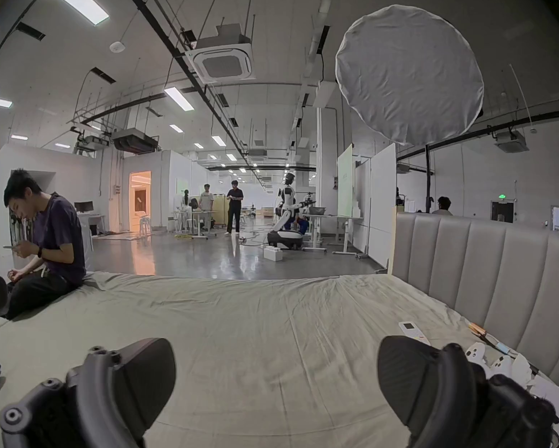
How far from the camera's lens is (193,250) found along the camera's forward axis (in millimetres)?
3962

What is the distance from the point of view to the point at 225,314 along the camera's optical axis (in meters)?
0.62

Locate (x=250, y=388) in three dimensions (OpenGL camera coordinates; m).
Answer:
(-0.057, -0.320, -0.309)

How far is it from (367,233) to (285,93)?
5192 millimetres

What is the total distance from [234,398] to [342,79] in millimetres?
1440

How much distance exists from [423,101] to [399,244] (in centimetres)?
80.5

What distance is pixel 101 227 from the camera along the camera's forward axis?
5.37 m

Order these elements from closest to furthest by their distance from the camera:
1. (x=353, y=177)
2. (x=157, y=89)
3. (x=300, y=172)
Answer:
(x=353, y=177), (x=157, y=89), (x=300, y=172)

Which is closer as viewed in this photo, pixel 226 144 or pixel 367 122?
pixel 367 122

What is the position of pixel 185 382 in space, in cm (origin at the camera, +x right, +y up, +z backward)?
(-19.5, -31.9, -30.3)

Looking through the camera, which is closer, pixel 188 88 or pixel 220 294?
pixel 220 294

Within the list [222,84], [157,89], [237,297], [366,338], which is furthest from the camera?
[222,84]

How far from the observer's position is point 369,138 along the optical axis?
6017 millimetres

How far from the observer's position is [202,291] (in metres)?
0.80

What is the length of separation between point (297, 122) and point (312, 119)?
1.856ft

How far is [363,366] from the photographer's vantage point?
0.37 meters

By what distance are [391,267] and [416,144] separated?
2.441ft

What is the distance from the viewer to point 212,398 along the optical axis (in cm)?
27.4

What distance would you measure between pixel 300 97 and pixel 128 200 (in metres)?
6.82

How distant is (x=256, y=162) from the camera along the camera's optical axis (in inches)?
286.78

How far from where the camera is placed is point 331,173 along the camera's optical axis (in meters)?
5.83

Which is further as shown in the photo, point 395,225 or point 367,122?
point 367,122

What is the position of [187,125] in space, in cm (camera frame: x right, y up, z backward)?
(-341.5, 377.7, -665.1)
